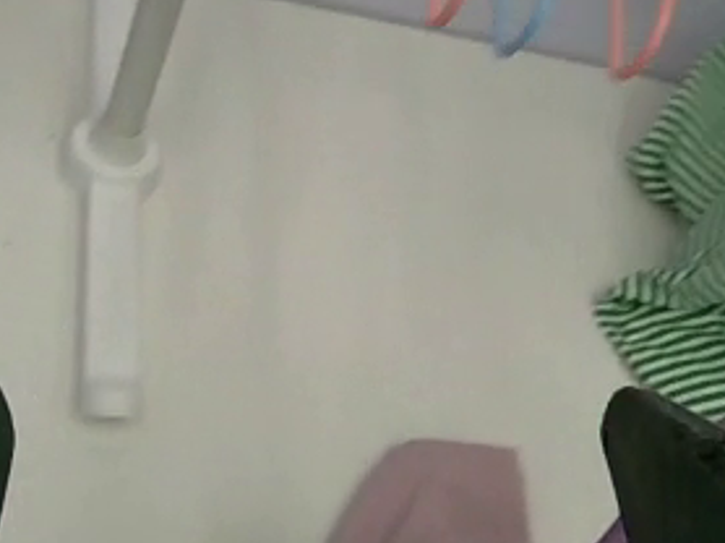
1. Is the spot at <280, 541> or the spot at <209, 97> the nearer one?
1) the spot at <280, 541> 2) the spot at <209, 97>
1) the spot at <280, 541>
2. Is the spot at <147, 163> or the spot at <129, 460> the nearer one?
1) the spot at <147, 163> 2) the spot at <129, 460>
2) the spot at <129, 460>
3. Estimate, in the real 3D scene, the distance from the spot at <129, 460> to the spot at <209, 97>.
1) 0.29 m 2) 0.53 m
1) 0.29 m
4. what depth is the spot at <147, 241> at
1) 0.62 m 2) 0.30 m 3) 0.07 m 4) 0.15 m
1) 0.62 m
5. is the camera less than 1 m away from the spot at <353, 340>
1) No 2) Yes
2) Yes
